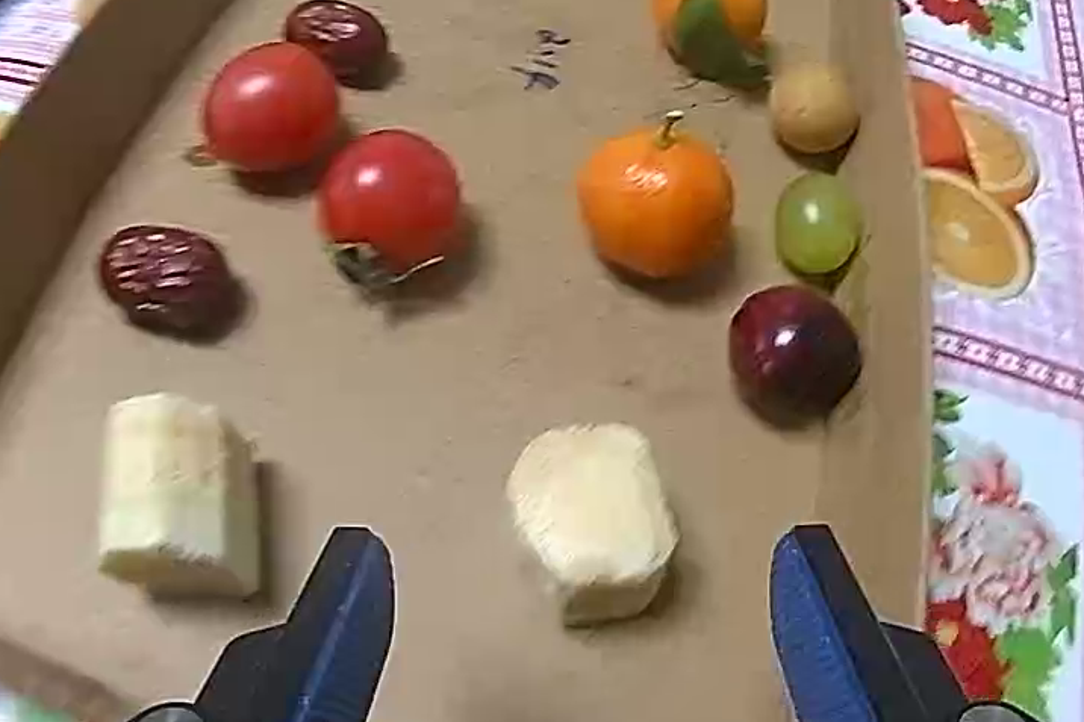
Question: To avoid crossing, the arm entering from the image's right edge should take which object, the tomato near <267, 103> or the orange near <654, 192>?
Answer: the orange

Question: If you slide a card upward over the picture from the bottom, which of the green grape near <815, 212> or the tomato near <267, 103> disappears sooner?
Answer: the green grape

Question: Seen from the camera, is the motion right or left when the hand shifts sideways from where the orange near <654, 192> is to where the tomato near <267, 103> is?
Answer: left

